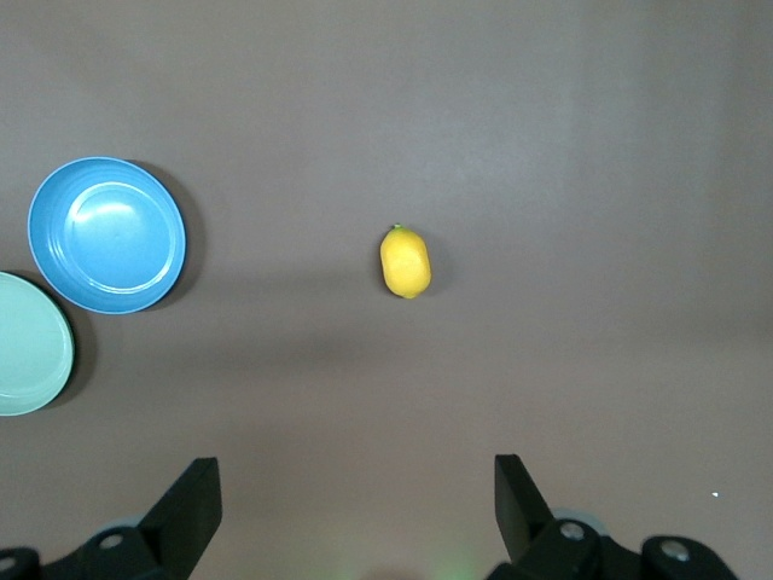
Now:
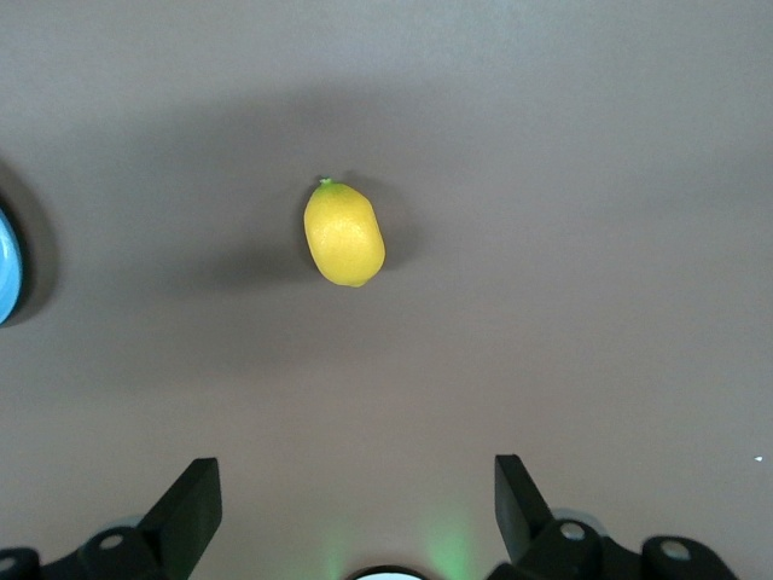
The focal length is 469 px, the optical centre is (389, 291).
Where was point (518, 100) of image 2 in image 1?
[524, 191]
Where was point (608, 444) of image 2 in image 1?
[588, 467]
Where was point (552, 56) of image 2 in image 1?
[545, 167]
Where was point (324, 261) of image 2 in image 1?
[391, 274]
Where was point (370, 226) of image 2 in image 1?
[424, 255]
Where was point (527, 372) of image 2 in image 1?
[524, 391]
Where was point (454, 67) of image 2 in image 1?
[485, 167]
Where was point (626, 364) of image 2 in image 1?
[599, 392]
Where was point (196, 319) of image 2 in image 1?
[285, 318]
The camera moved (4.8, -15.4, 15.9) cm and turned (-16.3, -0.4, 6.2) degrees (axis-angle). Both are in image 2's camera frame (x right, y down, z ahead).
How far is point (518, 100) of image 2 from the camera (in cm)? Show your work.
Same point in image 1: (524, 191)
Lens distortion: small
With the camera's turn undone = (524, 191) rotated by (16.3, 0.4, -6.2) degrees = (523, 21)
Disparity in y = 21 - 100 = -79 px
Pixels from centre = 21 - 291 = -270 px
Depth = (focal length * move down - pixels from centre * move ahead) / disparity = (469 * (-15.4) - (-270) * 15.9) / (-79) = (-7222.6 - (-4293)) / (-79) = -2929.6 / (-79) = 37.1 cm
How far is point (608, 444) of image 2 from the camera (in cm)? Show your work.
Same point in image 1: (588, 467)
Lens distortion: small
With the camera's turn undone = (588, 467) rotated by (16.3, 0.4, -6.2) degrees = (591, 306)
Disparity in y = 306 - 444 = -138 px
Pixels from centre = 306 - 291 = 15 px
Depth = (focal length * move down - pixels from centre * move ahead) / disparity = (469 * (-15.4) - 15 * 15.9) / (-138) = (-7222.6 - 238.5) / (-138) = -7461.1 / (-138) = 54.1 cm
